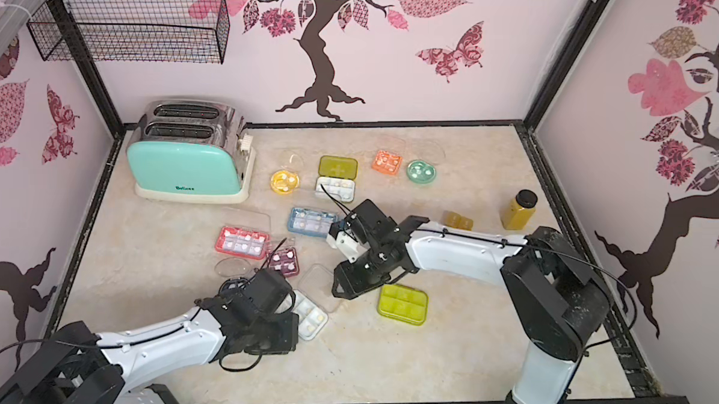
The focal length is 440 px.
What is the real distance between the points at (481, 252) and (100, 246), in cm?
82.4
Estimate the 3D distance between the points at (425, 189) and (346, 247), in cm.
34.1
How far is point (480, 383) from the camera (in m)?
0.817
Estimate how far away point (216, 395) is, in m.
0.796
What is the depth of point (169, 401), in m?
0.659
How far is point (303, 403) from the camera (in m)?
0.786
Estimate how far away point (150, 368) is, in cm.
50.3
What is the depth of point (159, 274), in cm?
94.9
